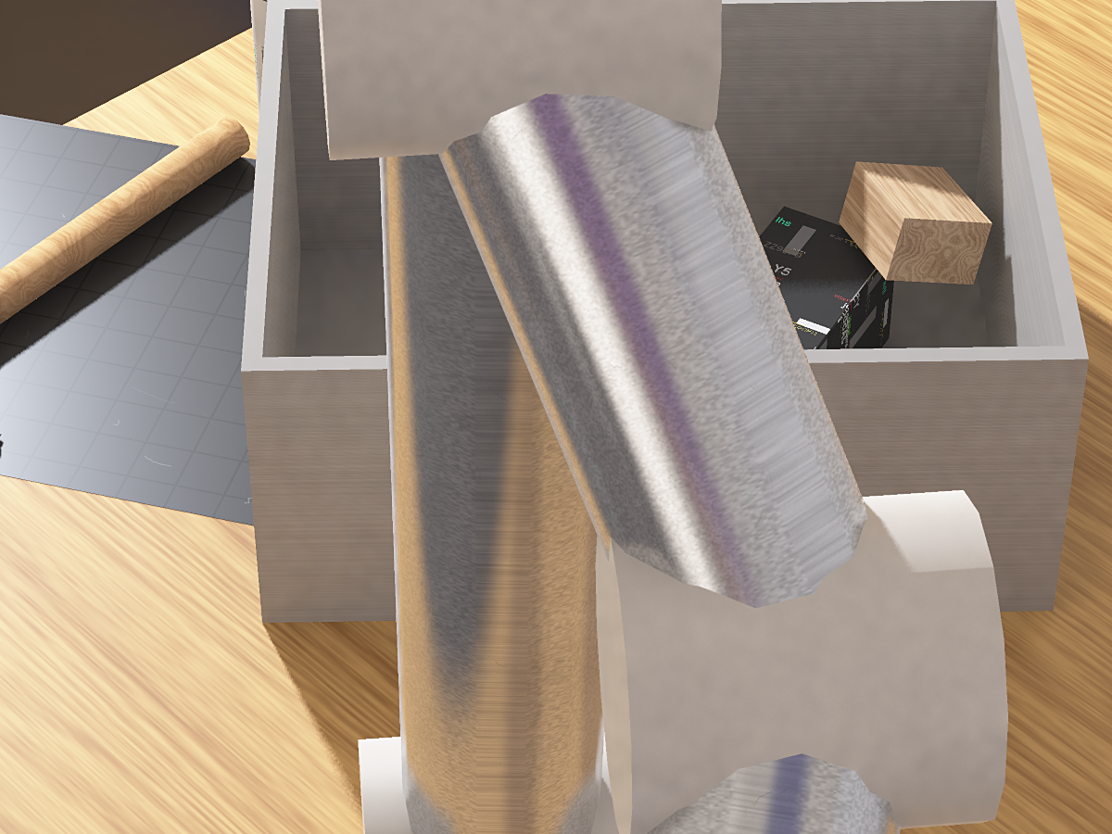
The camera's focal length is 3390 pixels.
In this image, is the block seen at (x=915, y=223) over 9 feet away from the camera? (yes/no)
no
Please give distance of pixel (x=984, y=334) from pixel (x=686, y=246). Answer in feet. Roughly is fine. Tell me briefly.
In the real scene, pixel (x=984, y=334) and pixel (x=686, y=246) are separated by 3 feet, point to point.
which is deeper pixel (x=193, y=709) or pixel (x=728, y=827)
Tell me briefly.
Of the two, pixel (x=193, y=709) and pixel (x=728, y=827), the farther is pixel (x=193, y=709).
